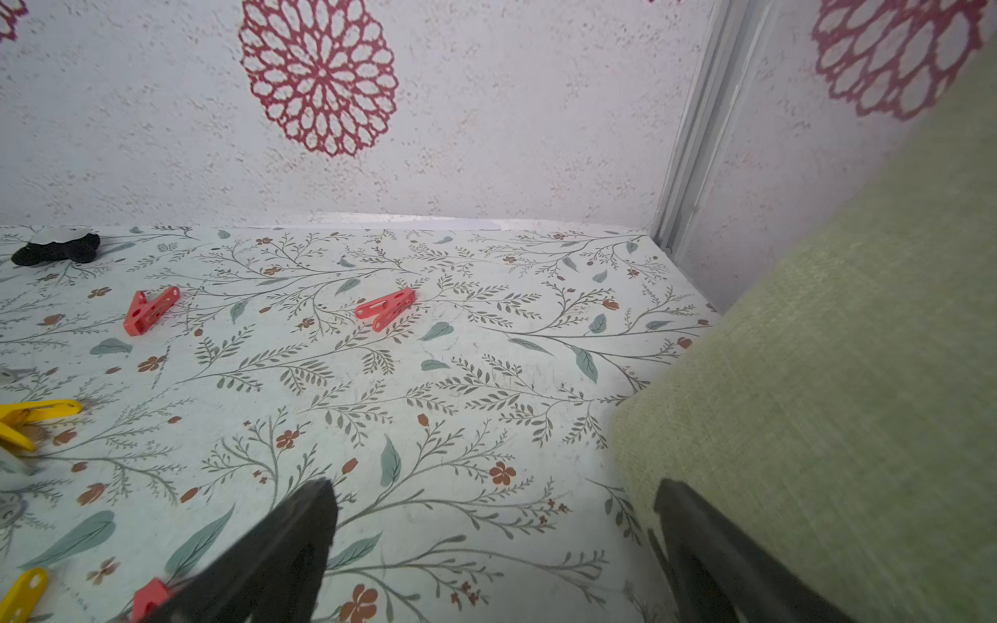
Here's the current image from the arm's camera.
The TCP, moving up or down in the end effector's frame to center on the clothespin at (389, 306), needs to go 56 millimetres down.
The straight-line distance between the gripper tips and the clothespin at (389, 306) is 252 millimetres.
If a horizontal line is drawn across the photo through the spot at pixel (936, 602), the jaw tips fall above it.
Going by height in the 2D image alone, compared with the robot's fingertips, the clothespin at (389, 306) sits higher.
